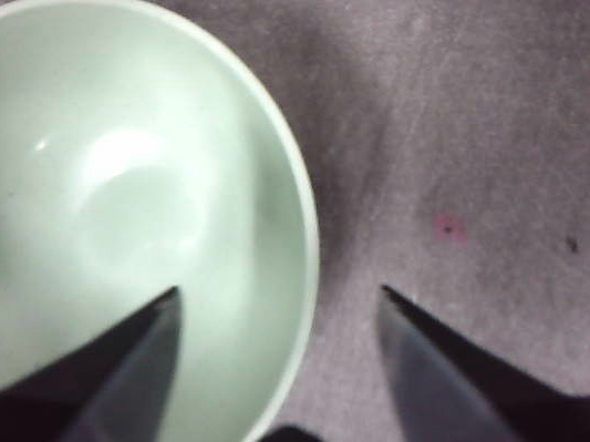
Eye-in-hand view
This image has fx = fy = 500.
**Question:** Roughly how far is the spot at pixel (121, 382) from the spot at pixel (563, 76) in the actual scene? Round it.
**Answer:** They're about 16 cm apart.

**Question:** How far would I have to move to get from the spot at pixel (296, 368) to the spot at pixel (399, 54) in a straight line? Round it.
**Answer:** Roughly 11 cm.

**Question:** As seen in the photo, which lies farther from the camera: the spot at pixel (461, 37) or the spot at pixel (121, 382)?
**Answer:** The spot at pixel (461, 37) is more distant.

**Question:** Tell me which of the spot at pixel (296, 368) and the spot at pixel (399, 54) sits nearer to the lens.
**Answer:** That would be the spot at pixel (296, 368).

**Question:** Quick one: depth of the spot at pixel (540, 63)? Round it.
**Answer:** Roughly 17 cm.

